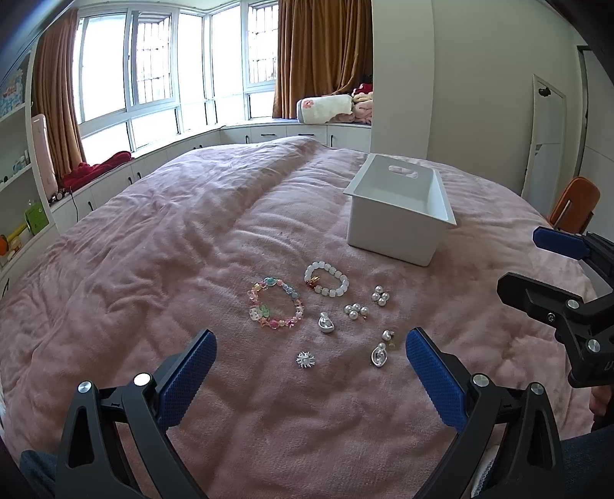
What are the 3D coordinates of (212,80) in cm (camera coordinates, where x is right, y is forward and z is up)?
(-121.1, 207.6, 228.9)

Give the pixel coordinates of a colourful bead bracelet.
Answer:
[274,305]

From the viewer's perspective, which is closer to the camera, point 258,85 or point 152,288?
point 152,288

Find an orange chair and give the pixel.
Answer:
(575,202)

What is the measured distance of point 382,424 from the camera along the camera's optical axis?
195 millimetres

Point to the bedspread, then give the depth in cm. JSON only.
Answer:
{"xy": [154, 250], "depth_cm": 34.9}

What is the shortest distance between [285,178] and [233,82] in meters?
2.553

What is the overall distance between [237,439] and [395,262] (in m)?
0.346

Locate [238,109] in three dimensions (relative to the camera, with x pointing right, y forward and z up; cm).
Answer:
(-85.2, 229.4, 187.1)

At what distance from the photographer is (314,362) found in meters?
0.247

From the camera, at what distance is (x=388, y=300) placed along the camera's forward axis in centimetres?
32.2

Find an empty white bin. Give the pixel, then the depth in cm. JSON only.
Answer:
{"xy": [399, 209], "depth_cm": 32.9}

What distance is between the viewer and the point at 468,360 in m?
0.233

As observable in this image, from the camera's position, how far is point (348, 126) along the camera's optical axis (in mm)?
1573

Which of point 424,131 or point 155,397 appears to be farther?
point 424,131

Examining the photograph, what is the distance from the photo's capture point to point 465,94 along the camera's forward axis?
3.065 ft

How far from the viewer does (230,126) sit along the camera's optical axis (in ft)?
6.128

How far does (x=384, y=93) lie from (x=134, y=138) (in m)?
2.174

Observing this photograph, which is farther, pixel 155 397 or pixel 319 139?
pixel 319 139

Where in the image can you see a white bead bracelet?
[326,278]

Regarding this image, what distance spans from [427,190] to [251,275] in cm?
48.8

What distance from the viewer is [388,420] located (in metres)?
0.199
